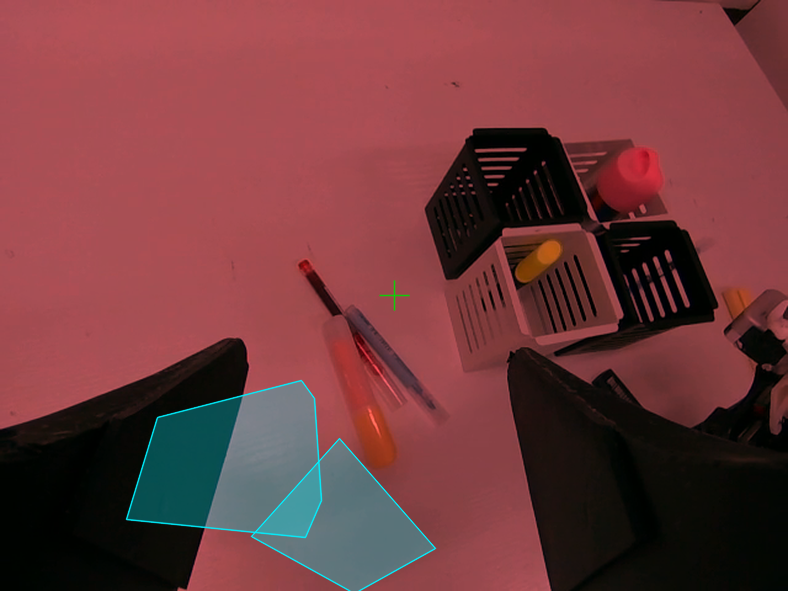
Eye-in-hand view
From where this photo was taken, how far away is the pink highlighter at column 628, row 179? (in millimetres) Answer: 367
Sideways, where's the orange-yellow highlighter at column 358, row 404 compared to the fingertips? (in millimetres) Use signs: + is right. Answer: -21
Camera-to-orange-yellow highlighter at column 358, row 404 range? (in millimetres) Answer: 363
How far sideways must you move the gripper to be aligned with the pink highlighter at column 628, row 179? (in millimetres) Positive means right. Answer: 183
